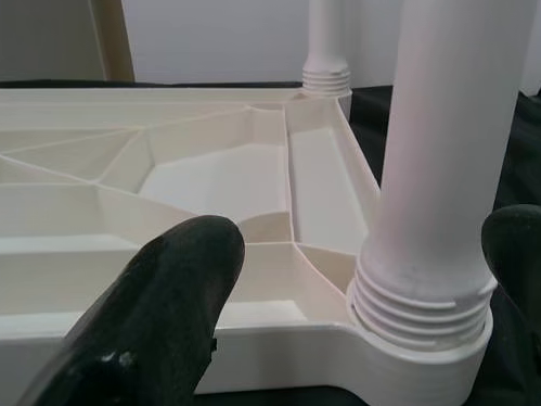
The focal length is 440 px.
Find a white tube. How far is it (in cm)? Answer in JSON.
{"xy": [423, 286], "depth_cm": 13.3}
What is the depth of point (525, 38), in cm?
11.7
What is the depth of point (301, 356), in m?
0.147
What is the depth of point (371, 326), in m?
0.141
